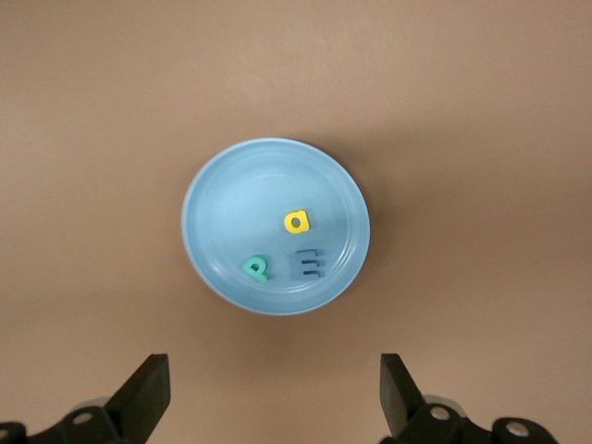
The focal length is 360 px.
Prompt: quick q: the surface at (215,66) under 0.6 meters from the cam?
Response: yes

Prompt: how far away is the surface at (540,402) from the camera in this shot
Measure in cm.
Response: About 45.8 centimeters.

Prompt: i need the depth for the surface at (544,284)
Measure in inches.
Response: 16.0 inches or so.

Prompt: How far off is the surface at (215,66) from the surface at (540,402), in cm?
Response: It comes to 56.1 centimeters.

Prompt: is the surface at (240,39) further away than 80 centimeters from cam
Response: no

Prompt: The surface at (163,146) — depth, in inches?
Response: It's 15.0 inches away.

